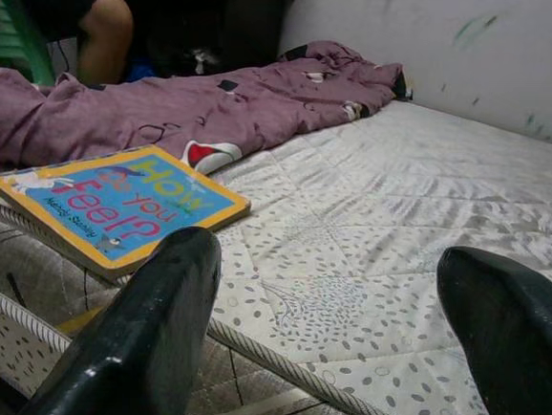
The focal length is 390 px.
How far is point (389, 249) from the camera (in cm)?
43.7
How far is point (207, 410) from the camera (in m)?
0.274
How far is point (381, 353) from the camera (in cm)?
29.5
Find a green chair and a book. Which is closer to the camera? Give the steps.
Green chair: at (20, 37), depth: about 100.6 cm
Book: at (115, 200), depth: about 38.7 cm
Comparison: 38.7 < 100.6
Closer: book
